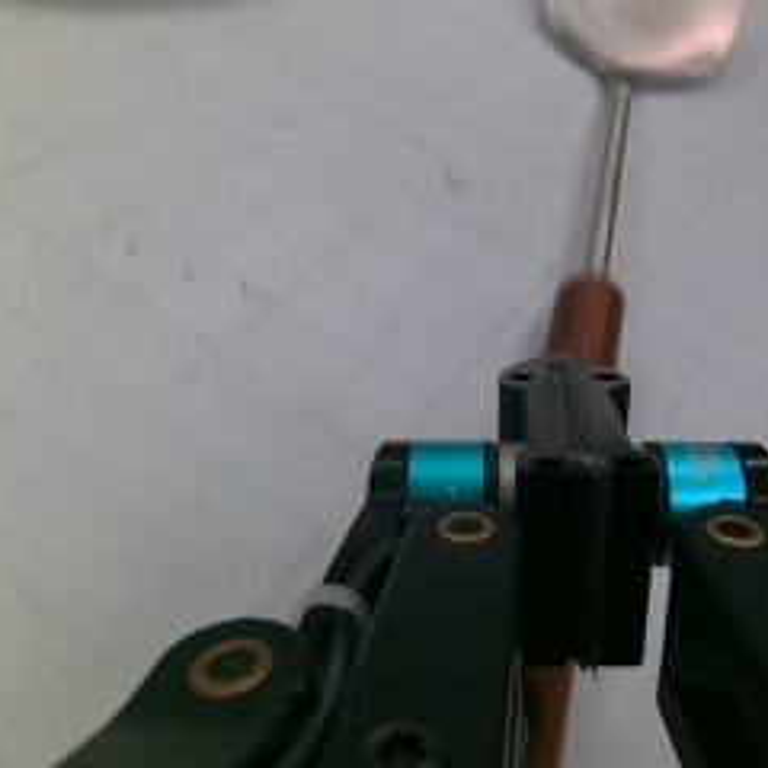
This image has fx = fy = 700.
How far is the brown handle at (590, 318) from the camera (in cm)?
17.8
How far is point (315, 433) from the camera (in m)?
0.153
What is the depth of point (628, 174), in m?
0.231
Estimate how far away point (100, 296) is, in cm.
16.2
